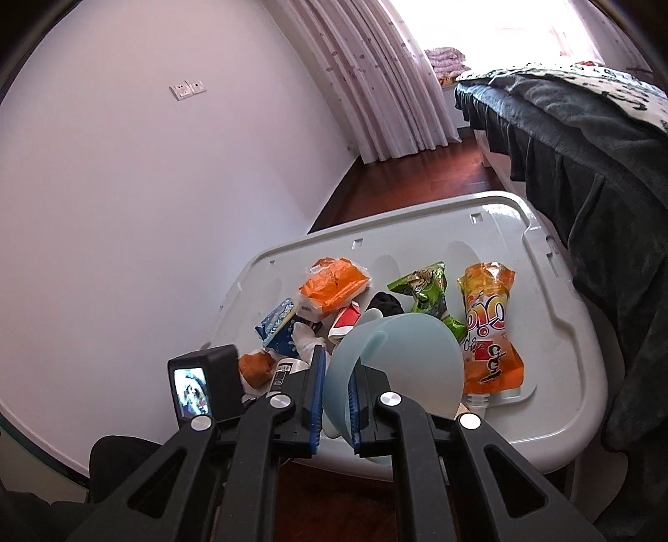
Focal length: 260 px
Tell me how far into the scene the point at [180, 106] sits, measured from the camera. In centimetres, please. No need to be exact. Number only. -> 64
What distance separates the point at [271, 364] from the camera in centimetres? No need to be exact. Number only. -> 34
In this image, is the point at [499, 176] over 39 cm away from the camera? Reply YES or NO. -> YES
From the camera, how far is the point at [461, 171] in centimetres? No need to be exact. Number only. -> 129
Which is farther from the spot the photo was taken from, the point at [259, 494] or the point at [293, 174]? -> point at [293, 174]
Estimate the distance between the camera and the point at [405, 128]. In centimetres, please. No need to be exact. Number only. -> 160
